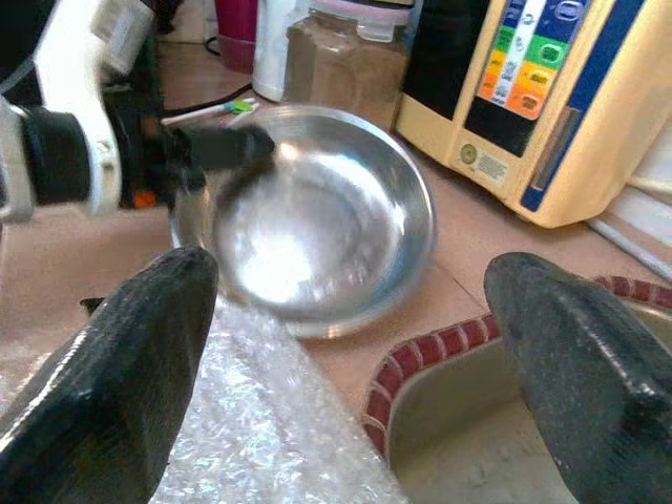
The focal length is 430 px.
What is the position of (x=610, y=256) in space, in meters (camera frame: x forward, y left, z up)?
(0.382, -0.252, -0.009)

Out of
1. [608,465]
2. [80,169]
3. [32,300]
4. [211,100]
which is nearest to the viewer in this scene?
[608,465]

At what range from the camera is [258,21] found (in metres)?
0.546

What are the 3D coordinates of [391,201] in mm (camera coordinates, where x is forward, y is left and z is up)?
(290, -38, 32)

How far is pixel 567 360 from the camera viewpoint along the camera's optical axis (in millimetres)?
69

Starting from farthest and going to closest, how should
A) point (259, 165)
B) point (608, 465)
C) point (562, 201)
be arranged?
point (562, 201)
point (259, 165)
point (608, 465)

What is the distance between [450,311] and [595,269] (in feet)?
0.539

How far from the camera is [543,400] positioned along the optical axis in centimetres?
7.8

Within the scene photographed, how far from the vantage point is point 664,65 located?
299 mm

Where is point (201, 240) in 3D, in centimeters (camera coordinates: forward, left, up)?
(25.7, 8.2, 0.4)

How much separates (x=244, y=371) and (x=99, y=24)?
0.189m

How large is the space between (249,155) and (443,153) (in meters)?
0.233

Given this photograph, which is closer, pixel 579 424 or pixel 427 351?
pixel 579 424

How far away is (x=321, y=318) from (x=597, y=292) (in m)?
0.185

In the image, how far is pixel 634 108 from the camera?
0.314m

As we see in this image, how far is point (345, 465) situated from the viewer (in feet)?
0.521

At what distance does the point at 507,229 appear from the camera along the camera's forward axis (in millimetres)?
392

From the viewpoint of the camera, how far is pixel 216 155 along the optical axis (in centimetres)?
25.3

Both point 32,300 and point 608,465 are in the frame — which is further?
point 32,300

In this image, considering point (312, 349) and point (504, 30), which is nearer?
point (312, 349)

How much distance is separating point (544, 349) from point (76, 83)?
23.5 centimetres

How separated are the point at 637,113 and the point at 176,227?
34.6 centimetres

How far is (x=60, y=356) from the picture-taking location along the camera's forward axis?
0.059m
